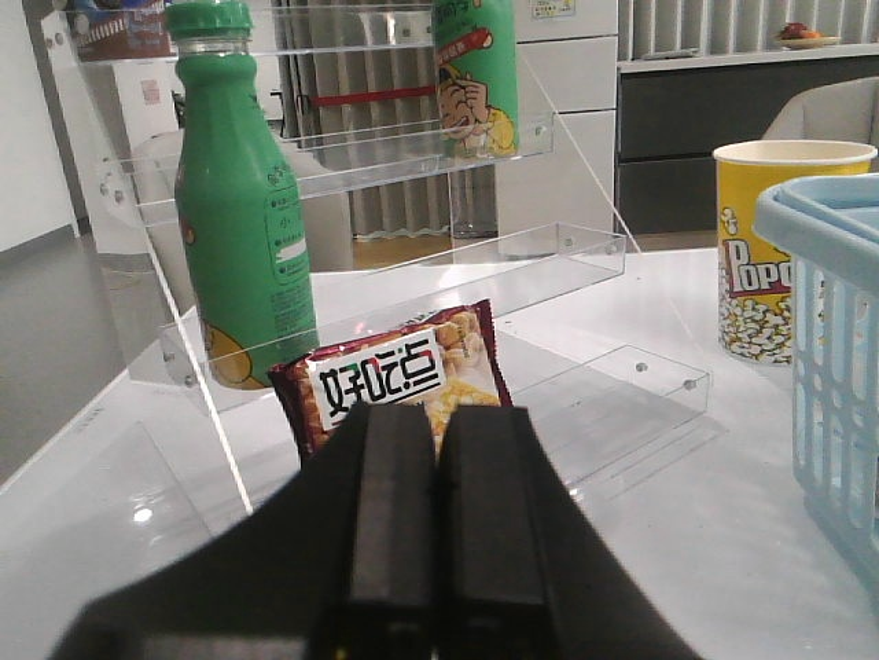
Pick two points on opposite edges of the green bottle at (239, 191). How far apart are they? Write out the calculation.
True size ≈ 6.4 cm
Edges: (176, 202), (295, 183)
Size in the image = sqrt((295 - 176)^2 + (202 - 183)^2) = 121 px
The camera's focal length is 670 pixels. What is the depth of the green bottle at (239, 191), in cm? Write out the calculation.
Distance = focal length * true size / size in the image = 670 * 6.4 / 121 = 35.4 cm
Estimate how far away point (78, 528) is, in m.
0.440
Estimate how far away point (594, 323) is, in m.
0.709
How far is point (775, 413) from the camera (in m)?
0.513
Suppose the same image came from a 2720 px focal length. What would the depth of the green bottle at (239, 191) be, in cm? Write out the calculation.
Distance = focal length * true size / size in the image = 2720 * 6.4 / 121 = 143.9 cm
